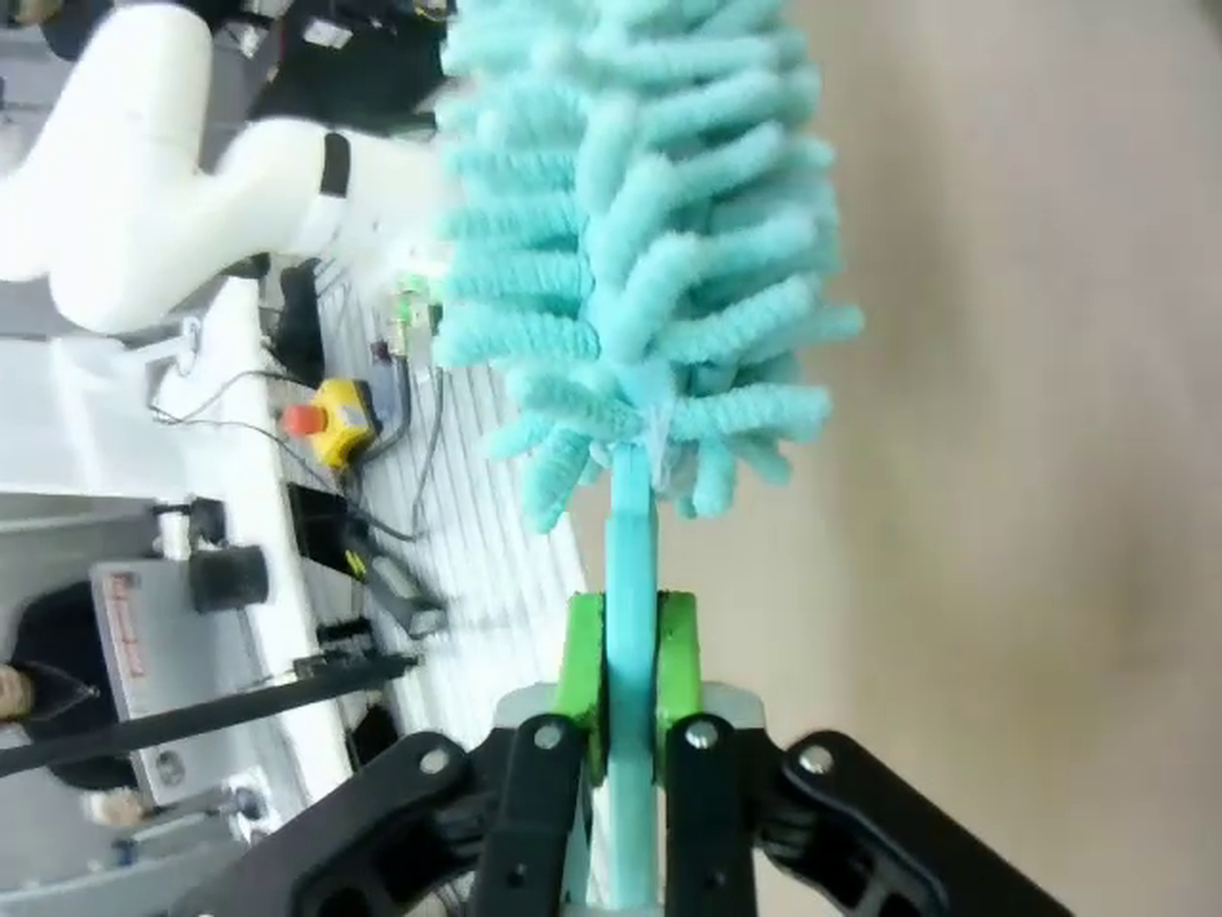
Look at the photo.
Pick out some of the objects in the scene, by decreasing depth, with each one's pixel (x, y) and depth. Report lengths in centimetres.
- black metal bar: [130, 736], 39.1 cm
- black metal bar: [709, 831], 8.2 cm

